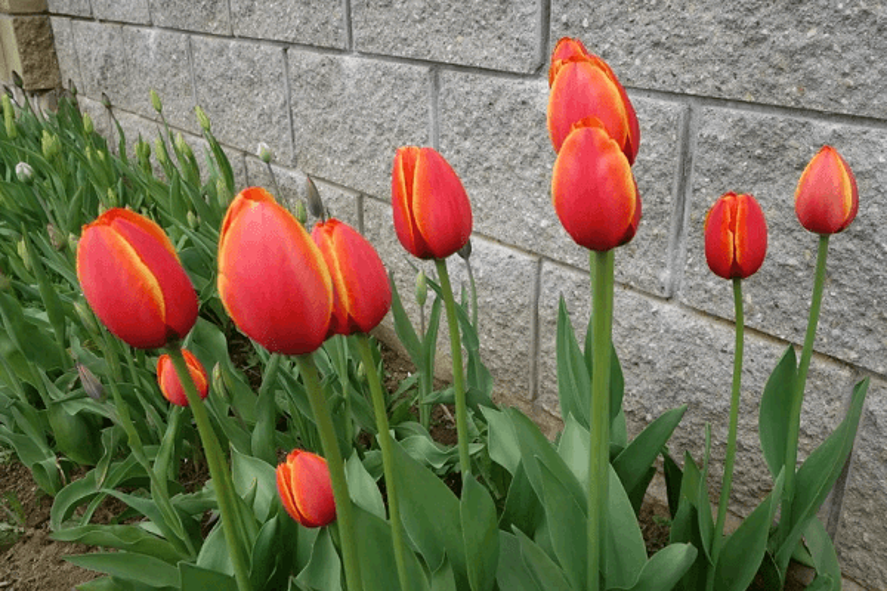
Measure the width of the red tulip at 272,275 from the image. Reply in plain English.
The red tulip at 272,275 measures 2.1 in across.
Next: overall length of the tulip bud at 135,279. Reply in plain English.
The actual length of the tulip bud at 135,279 is close to 2.9 in.
Seen from the camera, which is farther off, the tulip stem at 800,387 or the red tulip at 272,275? Reply in plain English.
Checking the tulip stem at 800,387 against the red tulip at 272,275, the farther from the camera turns out to be the tulip stem.
How far does the red tulip at 272,275 extend at its longest? Reply in plain English.
Judging from the image, the red tulip at 272,275 is about 3.3 in long.
Ignore everything else; how wide is the tulip bud at 135,279? Reply in plain English.
Measured across, the tulip bud at 135,279 comes to 2.1 in.
I need to know which is nearer the camera, the cinder block at 689,376 or the green leaf at 778,411. Reply in plain English.
Comparing the cinder block at 689,376 with the green leaf at 778,411, the nearer to the camera is the green leaf.
